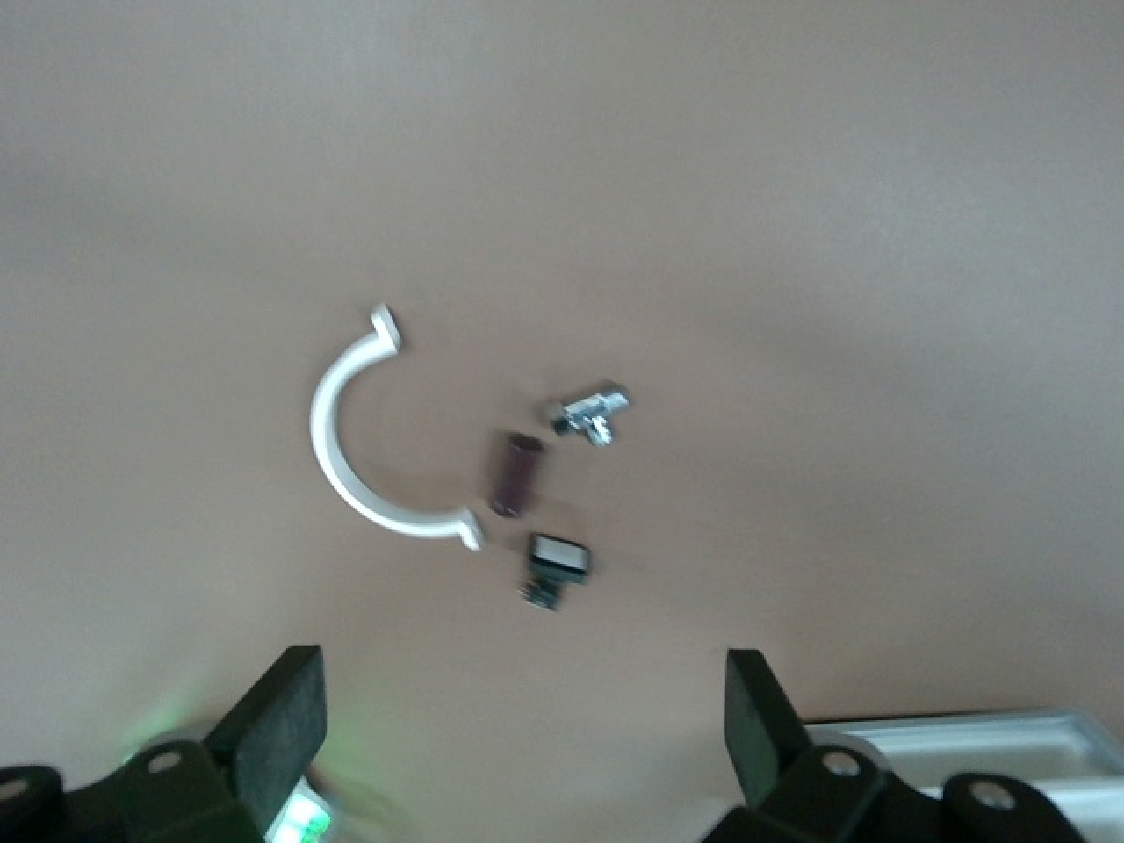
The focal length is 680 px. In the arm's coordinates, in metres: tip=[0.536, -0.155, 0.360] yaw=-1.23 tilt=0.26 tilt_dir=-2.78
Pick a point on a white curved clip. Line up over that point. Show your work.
White curved clip: pixel (376, 346)
Going straight down, the gripper lands at: (550, 346)
Error right in the image ~ -0.125 m
Error up in the image ~ 0.006 m
Image right, in the arm's axes = (cos(yaw), sin(yaw)) = (cos(-1.23), sin(-1.23)) = (0.334, -0.942)
Image up, in the arm's axes = (-sin(yaw), cos(yaw)) = (0.942, 0.334)
Move = error right * image right + error up * image up = -0.125 * (0.334, -0.942) + 0.006 * (0.942, 0.334) = (-0.036, 0.120) m
Target = tip + move = (0.536, -0.155) + (-0.036, 0.120) = (0.500, -0.035) m
Distance to move = sqrt((-0.036)**2 + 0.120**2) = 0.125 m
Lined up before the move (within 0.02 m)? 0.125 >= 0.02, so no
